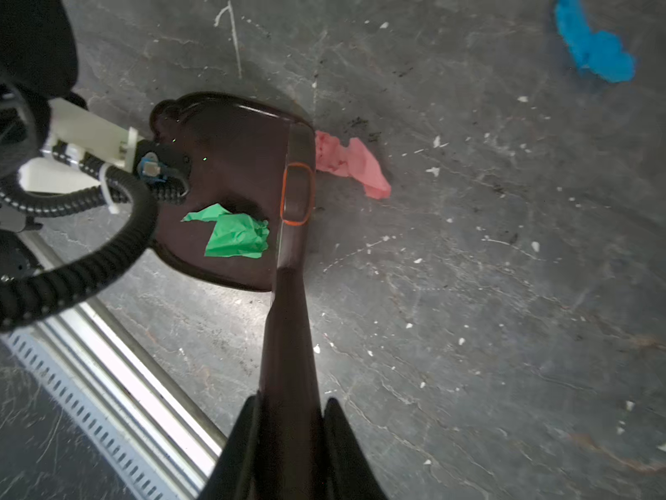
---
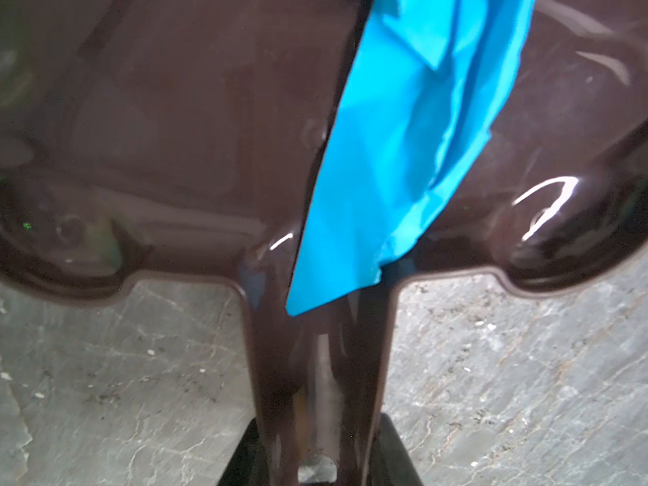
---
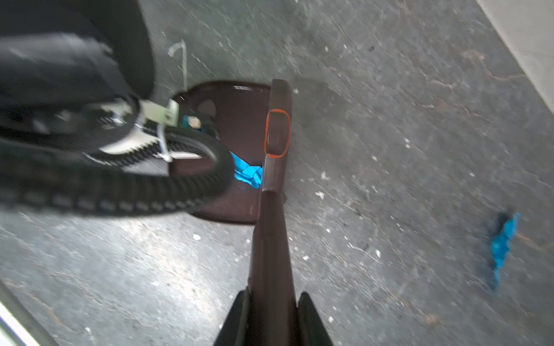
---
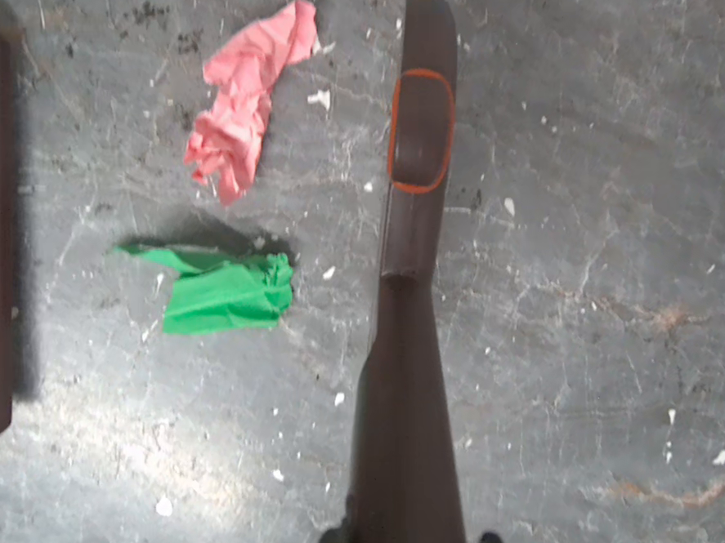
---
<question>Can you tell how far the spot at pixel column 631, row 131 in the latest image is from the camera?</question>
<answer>11 inches</answer>
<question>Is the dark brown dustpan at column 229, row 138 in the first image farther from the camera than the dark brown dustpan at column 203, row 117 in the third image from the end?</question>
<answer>Yes</answer>
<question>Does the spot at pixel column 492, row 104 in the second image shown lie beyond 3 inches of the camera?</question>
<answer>No</answer>
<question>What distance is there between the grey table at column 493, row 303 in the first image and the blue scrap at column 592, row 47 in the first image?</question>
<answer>8 inches</answer>
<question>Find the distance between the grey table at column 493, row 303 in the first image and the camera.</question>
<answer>11 inches</answer>
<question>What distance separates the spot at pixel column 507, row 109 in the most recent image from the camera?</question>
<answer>11 inches</answer>
